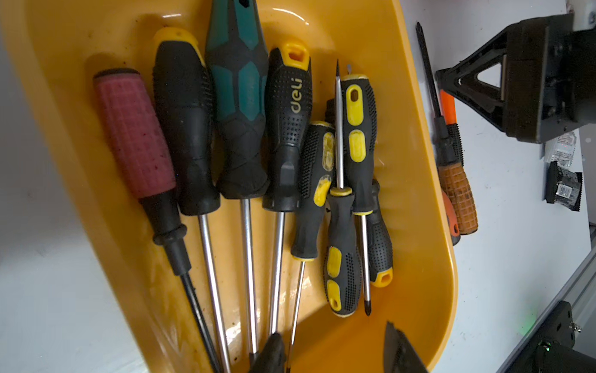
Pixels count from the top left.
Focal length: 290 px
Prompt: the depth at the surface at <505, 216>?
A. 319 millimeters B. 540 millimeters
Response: A.

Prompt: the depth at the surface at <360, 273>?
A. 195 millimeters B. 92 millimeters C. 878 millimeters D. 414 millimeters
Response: A.

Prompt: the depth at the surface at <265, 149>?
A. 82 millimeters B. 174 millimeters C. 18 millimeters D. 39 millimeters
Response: B.

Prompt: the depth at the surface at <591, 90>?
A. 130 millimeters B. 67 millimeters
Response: A.

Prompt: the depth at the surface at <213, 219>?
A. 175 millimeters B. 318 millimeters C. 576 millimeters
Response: A.

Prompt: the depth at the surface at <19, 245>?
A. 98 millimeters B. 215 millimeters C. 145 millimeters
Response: C.

